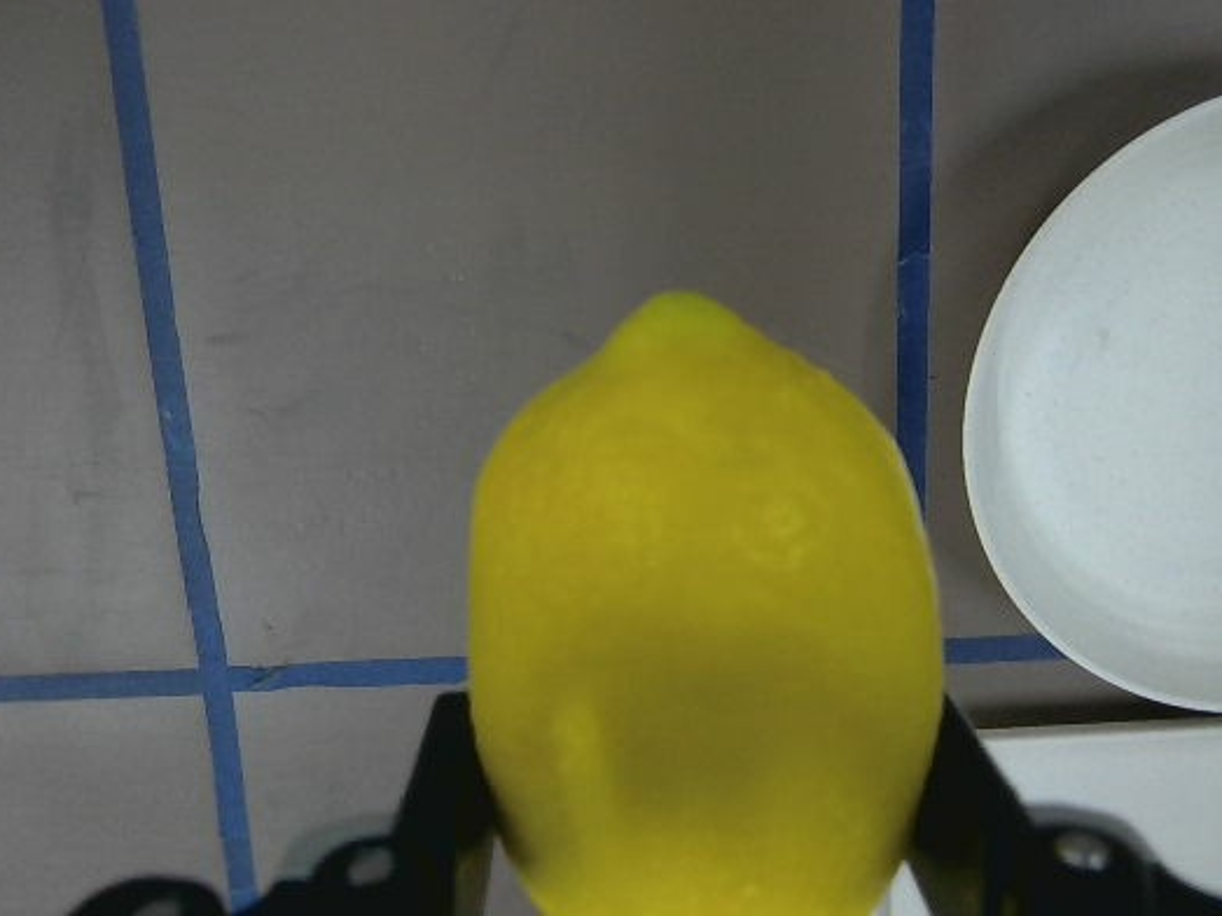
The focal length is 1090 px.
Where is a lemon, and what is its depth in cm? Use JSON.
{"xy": [706, 646], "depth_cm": 12.6}
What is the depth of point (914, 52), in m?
0.323
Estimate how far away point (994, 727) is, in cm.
37.9
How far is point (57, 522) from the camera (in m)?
0.359
